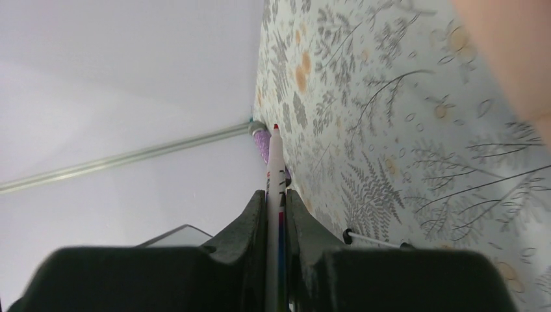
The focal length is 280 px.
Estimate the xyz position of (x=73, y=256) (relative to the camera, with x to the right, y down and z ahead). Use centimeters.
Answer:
(-2.5, 1.2, 3.4)

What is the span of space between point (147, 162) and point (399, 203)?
3.195 ft

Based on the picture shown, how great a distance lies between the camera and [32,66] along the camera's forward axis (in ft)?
1.617

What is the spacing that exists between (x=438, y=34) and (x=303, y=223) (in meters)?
0.140

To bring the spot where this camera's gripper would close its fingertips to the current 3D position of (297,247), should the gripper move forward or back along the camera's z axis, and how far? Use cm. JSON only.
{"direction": "back", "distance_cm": 7.5}

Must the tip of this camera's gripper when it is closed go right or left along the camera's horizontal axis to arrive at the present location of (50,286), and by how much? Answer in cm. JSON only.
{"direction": "left", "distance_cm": 2.5}

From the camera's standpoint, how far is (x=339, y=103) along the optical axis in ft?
0.995

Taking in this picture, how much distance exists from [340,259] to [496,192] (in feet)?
0.523

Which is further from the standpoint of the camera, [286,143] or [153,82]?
[153,82]

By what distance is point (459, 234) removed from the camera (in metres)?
0.183

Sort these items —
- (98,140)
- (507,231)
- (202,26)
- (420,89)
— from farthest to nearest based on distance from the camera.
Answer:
1. (98,140)
2. (202,26)
3. (420,89)
4. (507,231)

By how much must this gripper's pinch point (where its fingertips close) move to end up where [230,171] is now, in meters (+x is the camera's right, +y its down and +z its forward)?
(-0.176, 0.029, 0.908)

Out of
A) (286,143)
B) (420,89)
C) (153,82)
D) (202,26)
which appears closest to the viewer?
(420,89)

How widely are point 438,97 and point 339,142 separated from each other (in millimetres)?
163

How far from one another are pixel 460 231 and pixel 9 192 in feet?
4.172

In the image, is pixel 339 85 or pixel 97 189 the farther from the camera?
pixel 97 189

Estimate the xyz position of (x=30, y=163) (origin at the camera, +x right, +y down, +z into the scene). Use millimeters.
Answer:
(-751, 12, 841)

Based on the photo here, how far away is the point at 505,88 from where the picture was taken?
10.5 cm

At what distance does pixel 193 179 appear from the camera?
1.032m

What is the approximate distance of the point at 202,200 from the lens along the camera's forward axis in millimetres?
1018

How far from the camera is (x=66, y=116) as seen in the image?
2.183ft

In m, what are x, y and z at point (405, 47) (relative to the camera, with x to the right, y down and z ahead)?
(0.085, -0.075, 0.187)

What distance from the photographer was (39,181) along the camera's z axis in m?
0.945

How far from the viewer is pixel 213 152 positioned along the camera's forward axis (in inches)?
41.91

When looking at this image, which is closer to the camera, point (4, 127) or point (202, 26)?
point (202, 26)

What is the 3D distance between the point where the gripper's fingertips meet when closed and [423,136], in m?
0.114

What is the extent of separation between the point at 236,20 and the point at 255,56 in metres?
0.141
